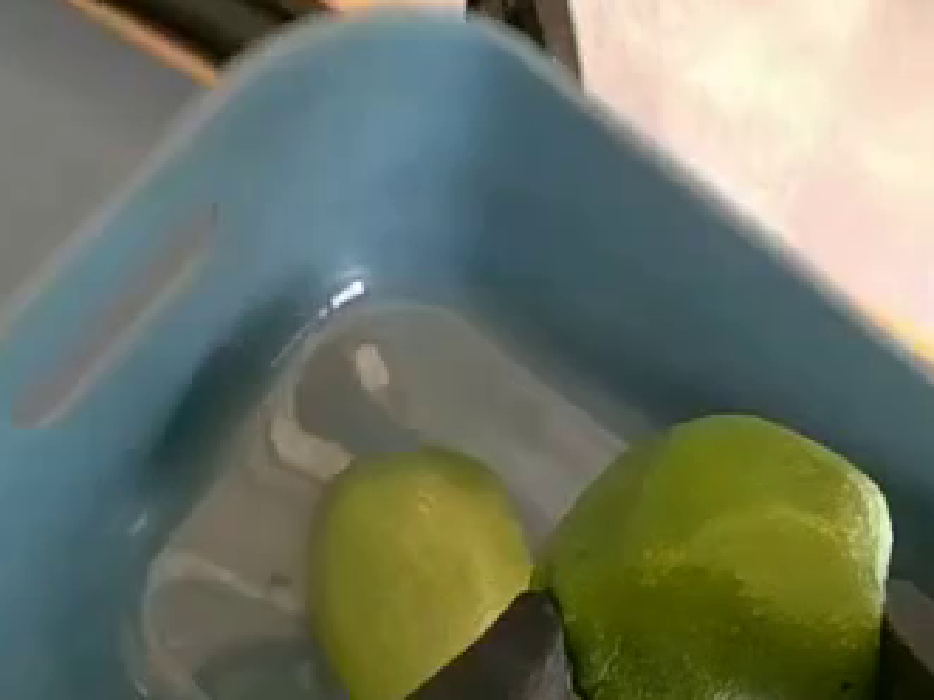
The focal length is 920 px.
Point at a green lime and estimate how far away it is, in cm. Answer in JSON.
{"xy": [720, 546], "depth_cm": 9.2}
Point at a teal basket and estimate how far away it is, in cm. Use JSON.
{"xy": [402, 261], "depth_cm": 20.6}
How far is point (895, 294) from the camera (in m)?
0.261
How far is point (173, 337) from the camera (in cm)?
16.2
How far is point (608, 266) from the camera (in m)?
0.180
